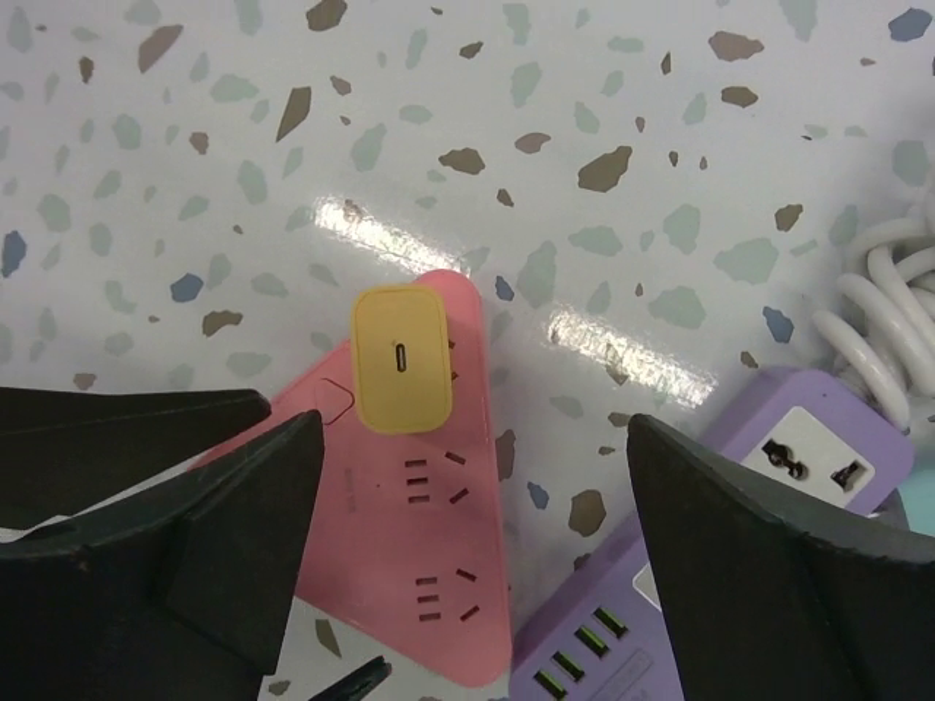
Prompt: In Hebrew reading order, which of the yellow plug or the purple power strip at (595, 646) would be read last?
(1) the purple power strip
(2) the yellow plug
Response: (2)

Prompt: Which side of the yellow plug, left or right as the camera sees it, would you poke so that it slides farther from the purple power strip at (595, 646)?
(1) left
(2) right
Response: (2)

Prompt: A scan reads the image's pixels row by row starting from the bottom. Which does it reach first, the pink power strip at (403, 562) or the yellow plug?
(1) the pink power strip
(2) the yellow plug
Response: (1)

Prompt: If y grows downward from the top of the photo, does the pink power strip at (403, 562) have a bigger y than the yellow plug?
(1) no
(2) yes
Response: (2)

